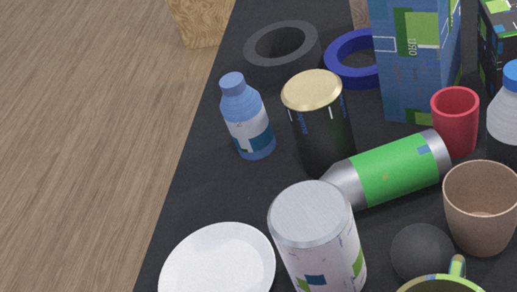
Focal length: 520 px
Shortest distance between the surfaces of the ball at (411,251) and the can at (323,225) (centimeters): 2.6
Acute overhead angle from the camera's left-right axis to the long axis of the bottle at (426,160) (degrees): 12
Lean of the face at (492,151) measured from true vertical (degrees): 0
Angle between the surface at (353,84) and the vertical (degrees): 0
